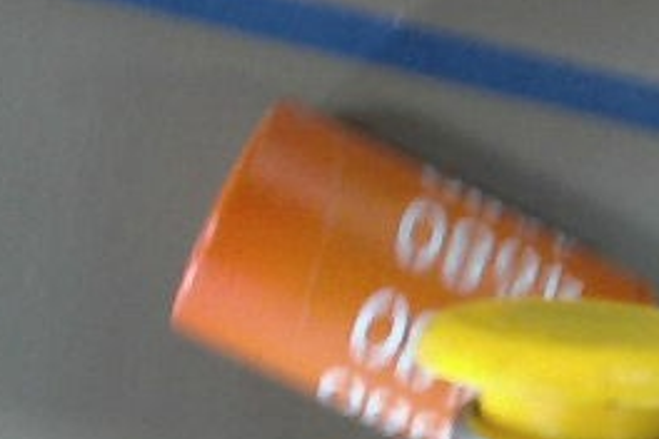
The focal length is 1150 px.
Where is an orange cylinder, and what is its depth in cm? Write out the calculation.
Location: (338, 238)
Edge pixels: (352, 414), (465, 184)
Size in pixels = sqrt((465 - 352)**2 + (414 - 184)**2) = 256 px
Actual size ~ 4.7 cm
Depth = focal length * actual size / size in pixels = 1150 * 4.7 / 256 = 21.1 cm
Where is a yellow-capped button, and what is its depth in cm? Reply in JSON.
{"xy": [575, 375], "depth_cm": 13.5}
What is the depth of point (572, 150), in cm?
24.5
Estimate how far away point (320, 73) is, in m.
0.239
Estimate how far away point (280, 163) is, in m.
0.201
